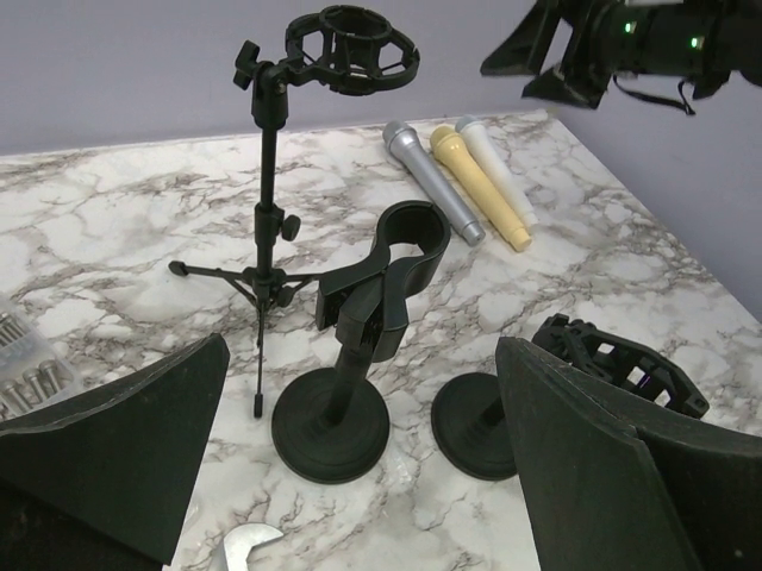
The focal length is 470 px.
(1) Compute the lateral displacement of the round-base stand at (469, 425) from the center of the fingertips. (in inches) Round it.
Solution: Close to 4 inches right.
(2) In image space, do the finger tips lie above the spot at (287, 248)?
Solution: No.
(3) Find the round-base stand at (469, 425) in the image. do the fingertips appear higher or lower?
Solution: In the image, the fingertips appear higher than the round-base stand at (469, 425).
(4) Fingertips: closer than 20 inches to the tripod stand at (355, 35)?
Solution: Yes
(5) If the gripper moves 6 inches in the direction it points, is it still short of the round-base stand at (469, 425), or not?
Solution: No
